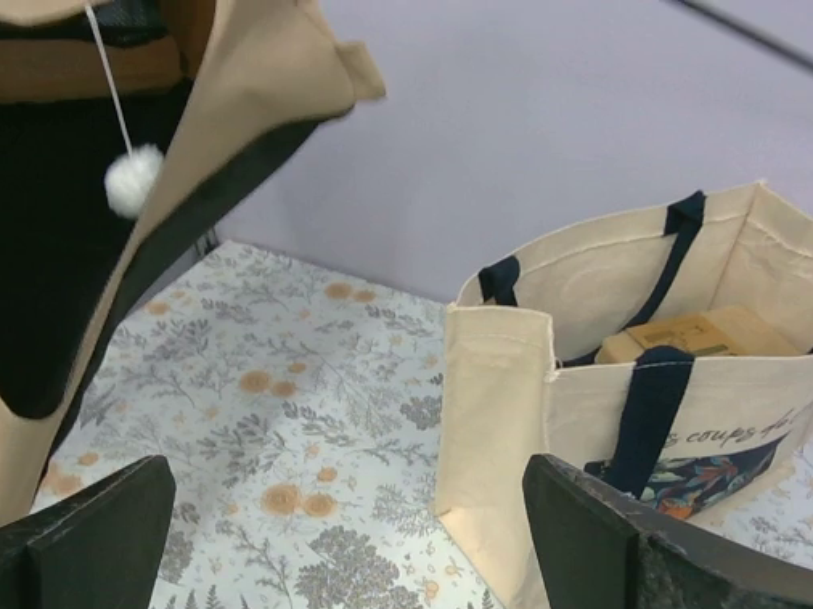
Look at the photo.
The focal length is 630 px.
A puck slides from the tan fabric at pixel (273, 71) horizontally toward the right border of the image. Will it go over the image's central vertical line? yes
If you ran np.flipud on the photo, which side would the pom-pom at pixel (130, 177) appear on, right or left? left
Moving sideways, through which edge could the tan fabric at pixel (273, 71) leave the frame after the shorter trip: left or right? left
